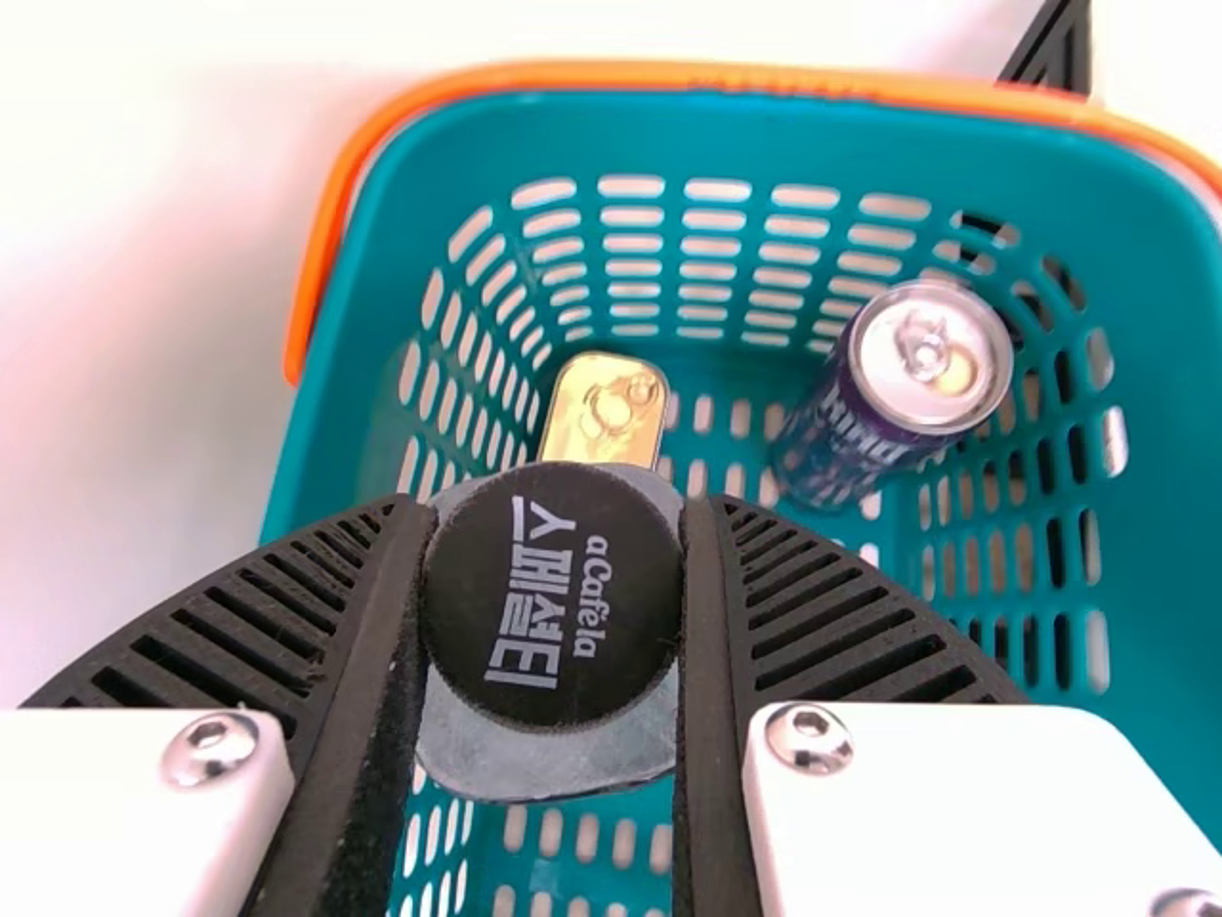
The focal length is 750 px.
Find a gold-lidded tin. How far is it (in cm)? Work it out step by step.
Location: (608, 400)
Edges: (550, 403), (664, 416)
Span in the image = sqrt((664 - 550)^2 + (416 - 403)^2) = 115 px
Real span: about 5.6 cm
Distance from the camera = focal length * real span / span in the image = 750 * 5.6 / 115 = 36.5 cm
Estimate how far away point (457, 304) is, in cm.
29.3
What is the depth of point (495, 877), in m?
0.36
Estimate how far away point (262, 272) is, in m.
0.35
